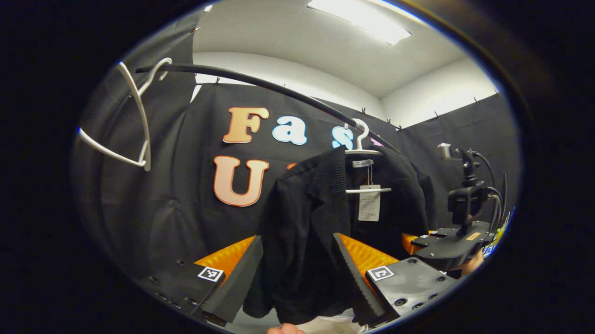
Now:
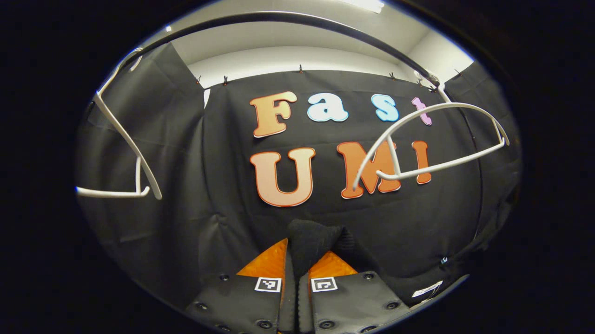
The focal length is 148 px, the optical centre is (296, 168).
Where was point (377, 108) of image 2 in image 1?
[334, 139]
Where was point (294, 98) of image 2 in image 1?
[266, 115]
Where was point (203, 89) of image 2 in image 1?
[196, 84]
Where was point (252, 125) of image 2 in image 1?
[224, 129]
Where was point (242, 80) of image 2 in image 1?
[230, 86]
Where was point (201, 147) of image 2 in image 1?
[176, 137]
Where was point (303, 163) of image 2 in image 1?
[256, 173]
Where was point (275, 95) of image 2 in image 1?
[252, 109]
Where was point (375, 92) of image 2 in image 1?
[338, 124]
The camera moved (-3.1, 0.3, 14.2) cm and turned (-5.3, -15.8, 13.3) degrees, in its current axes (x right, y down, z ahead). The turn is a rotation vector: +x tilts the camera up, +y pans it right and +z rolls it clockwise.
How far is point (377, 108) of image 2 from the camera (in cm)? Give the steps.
Same point in image 1: (334, 139)
Lens distortion: too large to triangulate
Depth by eye ≈ 72.4 cm
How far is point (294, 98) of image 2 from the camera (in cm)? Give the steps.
Same point in image 1: (266, 115)
Lens distortion: too large to triangulate
Depth by eye ≈ 77.0 cm
